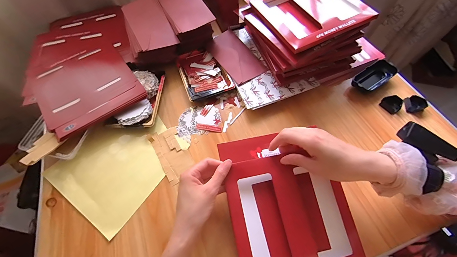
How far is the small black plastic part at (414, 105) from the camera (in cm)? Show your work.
Edge pixels: (404, 104), (428, 104)
Actual span ≈ 5.3 cm
Span in the image = 428 - 404 = 24 px
Focal length ≈ 210 px
Distance = focal length · actual span / span in the image = 210 · 5.3 / 24 = 46.4 cm
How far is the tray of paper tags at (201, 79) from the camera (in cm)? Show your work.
Edge pixels: (196, 50), (213, 95)
Actual span ≈ 12.6 cm
Span in the image = √((213 - 196)² + (95 - 50)²) = 48 px
Distance = focal length · actual span / span in the image = 210 · 12.6 / 48 = 55.1 cm
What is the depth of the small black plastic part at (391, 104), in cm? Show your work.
Edge pixels: (383, 97), (400, 110)
Actual span ≈ 4.6 cm
Span in the image = √((400 - 383)² + (110 - 97)²) = 21 px
Distance = focal length · actual span / span in the image = 210 · 4.6 / 21 = 46.0 cm
